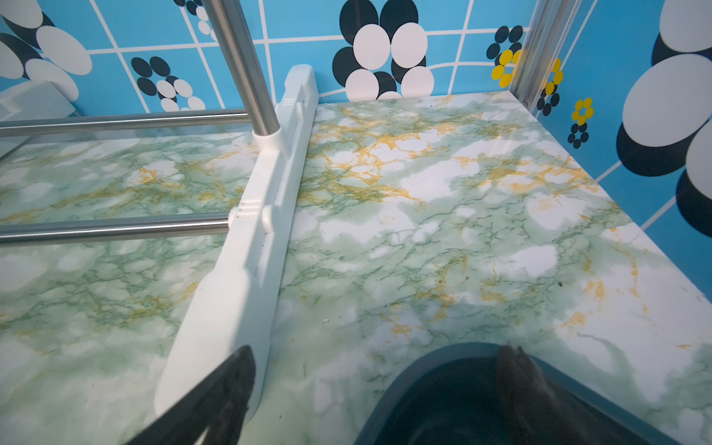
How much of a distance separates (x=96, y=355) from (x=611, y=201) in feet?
1.404

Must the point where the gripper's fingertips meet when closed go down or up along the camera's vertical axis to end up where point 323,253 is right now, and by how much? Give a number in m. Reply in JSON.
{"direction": "up", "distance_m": 0.023}

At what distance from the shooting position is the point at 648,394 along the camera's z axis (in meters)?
0.138

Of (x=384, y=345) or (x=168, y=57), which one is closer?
(x=384, y=345)

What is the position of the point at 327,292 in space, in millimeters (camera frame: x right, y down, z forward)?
(-31, 51, 182)

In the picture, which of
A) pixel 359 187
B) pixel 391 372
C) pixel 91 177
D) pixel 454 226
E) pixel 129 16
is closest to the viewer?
pixel 391 372

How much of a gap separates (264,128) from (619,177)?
40.8cm

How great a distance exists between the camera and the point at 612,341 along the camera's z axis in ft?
0.514

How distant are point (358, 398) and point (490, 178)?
225mm

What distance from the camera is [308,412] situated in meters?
0.138

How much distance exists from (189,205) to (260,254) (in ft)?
0.458

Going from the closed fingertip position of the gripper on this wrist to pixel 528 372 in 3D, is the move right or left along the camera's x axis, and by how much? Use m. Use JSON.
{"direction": "right", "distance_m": 0.050}

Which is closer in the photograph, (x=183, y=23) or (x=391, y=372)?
(x=391, y=372)

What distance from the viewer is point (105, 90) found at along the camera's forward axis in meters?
0.385

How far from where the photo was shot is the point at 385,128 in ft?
1.084

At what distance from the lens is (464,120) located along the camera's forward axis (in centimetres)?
34.1

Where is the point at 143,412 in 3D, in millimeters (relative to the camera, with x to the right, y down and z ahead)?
(-130, 103, 142)

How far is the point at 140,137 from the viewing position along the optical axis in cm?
32.3

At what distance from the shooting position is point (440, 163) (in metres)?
0.280

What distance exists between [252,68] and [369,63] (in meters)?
0.262

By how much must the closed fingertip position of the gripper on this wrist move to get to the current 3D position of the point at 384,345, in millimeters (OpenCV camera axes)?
(9, 26, 64)

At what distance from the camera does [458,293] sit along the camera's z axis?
182 mm

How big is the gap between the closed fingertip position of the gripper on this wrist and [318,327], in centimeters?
8.0

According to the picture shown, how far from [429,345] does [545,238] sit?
0.135m

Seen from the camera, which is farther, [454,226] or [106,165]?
[106,165]

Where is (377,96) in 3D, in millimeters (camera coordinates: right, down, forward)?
(14, -196, 431)

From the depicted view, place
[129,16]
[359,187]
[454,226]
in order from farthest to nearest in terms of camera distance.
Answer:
[129,16]
[359,187]
[454,226]
